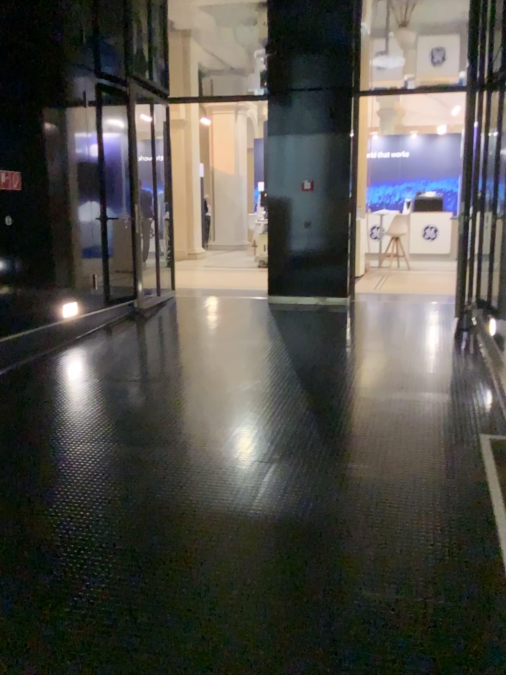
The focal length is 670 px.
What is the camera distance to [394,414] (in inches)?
180

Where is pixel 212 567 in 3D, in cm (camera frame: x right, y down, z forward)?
(-17, 96, 284)

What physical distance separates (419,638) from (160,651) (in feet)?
2.98

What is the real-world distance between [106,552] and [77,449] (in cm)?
121

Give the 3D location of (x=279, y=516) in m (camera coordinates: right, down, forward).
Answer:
(0.13, 0.86, 3.25)

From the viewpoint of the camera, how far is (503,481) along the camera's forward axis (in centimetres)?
382

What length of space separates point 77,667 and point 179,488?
1.34 m

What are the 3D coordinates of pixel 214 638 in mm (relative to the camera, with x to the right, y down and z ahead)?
(-133, 1055, 2397)

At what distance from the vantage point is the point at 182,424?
14.7 ft

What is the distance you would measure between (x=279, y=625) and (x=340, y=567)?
1.43 feet

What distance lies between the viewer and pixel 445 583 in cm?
269

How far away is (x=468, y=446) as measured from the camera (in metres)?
4.00

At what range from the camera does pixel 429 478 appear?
3.63 metres

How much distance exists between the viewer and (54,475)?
375 centimetres

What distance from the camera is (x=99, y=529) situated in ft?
10.3

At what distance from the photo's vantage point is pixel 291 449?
4.03 metres
